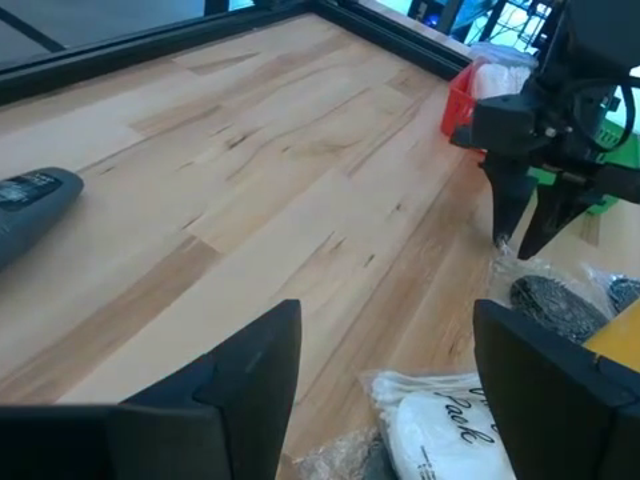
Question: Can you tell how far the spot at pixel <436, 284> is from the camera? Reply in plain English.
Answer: The camera is 33.3 cm from the spot at pixel <436, 284>.

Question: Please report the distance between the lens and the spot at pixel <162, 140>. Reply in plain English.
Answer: I'd estimate 37.8 cm.

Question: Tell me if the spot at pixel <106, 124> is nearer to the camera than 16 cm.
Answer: No

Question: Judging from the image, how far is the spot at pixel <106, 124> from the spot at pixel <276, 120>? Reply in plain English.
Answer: Roughly 15.2 cm.

